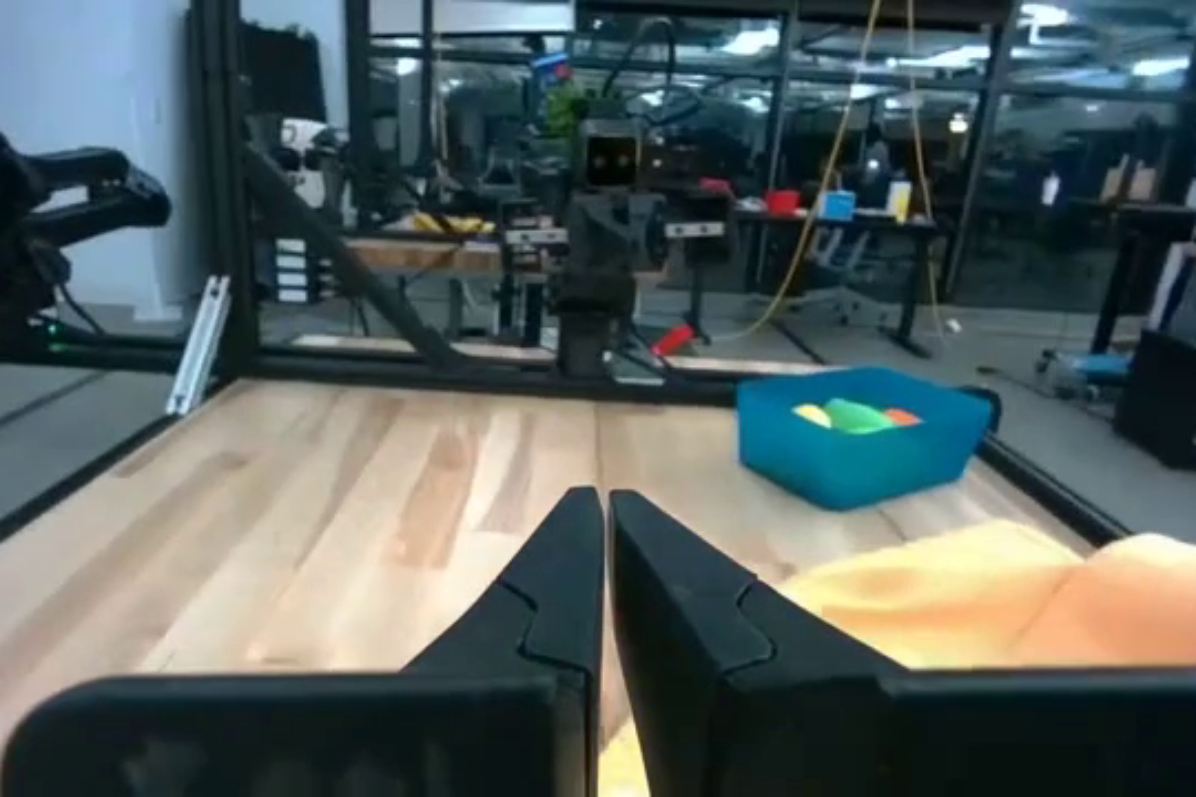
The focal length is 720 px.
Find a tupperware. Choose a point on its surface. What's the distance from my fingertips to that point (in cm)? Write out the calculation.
Where the fingertips would meet: pixel (621, 519), depth ≈ 10.9 cm
Tupperware: pixel (856, 437), depth ≈ 50.9 cm
Ahead = object depth - fingertip depth = 50.9 - 10.9 = 40.0 cm
Right of the fingertips ≈ 20.5 cm
Down from the fingertips ≈ 1.0 cm
Distance = √(ahead² + right² + down²) = √(40.0² + 20.5² + 1.0²) = 45.0 cm
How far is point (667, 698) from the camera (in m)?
0.076
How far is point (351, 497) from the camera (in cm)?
50.9
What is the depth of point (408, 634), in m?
0.373
